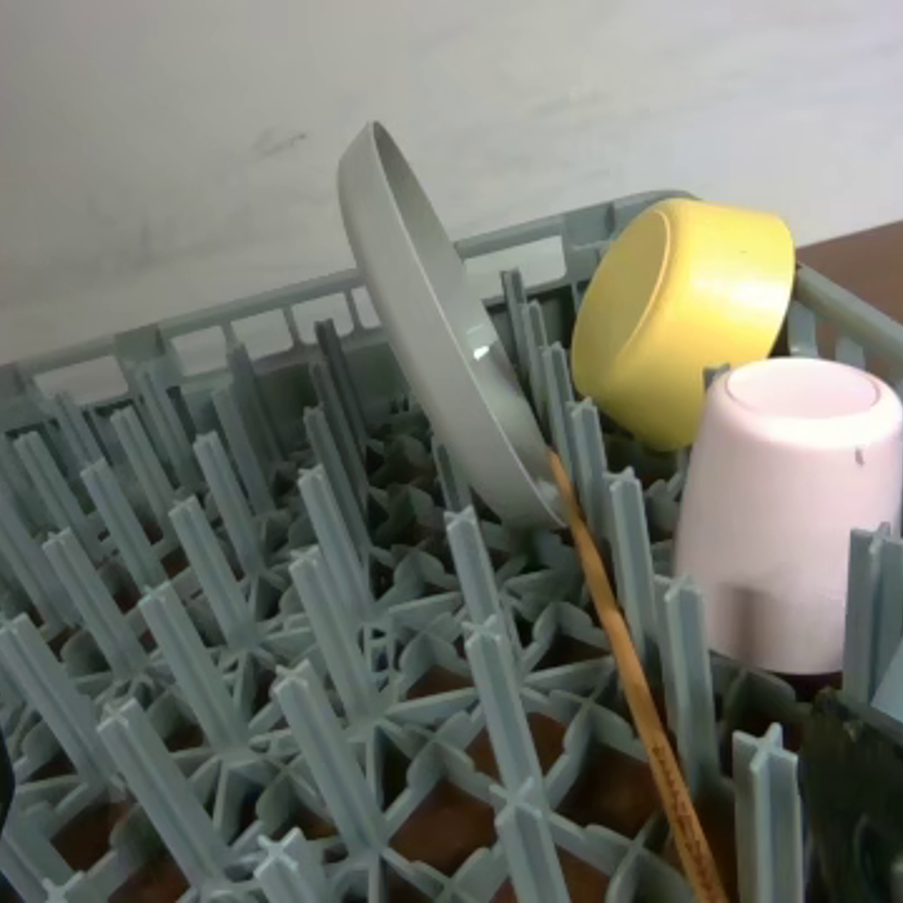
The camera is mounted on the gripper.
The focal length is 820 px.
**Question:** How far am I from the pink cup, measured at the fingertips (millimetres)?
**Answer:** 183mm

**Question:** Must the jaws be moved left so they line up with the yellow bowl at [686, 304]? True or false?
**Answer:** false

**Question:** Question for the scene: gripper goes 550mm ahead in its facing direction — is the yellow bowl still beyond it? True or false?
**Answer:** false

